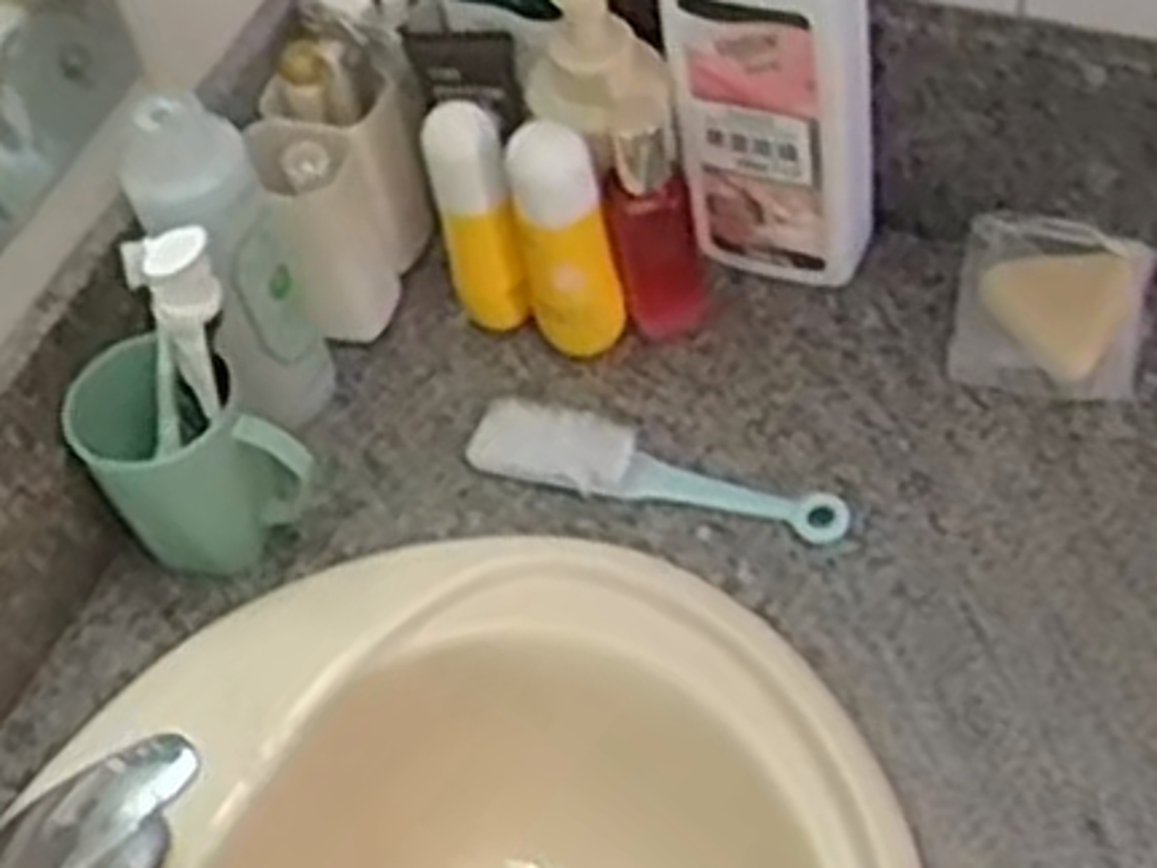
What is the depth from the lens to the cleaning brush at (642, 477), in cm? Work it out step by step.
Edges: (473, 430), (850, 512)
True span across the view ≈ 20.3 cm
Span in the image = √((850 − 473)² + (512 − 430)²) = 386 px
Focal length ≈ 1750 px
Depth = focal length × true span ÷ span in the image = 1750 × 20.3 ÷ 386 = 92.0 cm
